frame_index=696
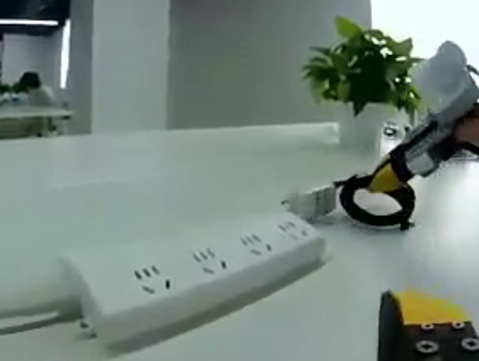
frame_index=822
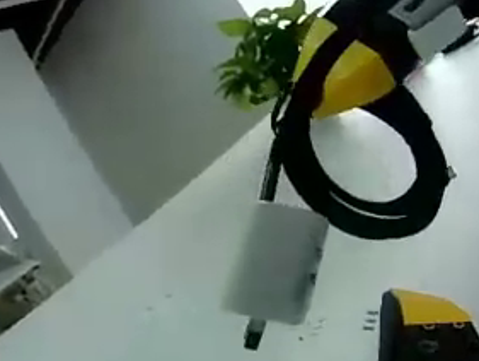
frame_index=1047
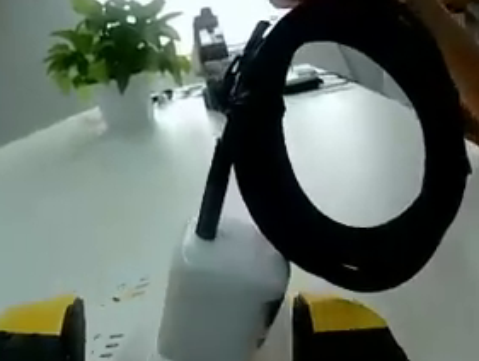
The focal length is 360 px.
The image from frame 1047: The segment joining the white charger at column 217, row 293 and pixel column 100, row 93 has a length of 0.83 m.
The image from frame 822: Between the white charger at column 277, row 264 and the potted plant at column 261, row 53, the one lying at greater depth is the potted plant.
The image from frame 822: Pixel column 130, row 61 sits 2.90 m from the camera.
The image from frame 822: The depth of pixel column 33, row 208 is 2.34 m.
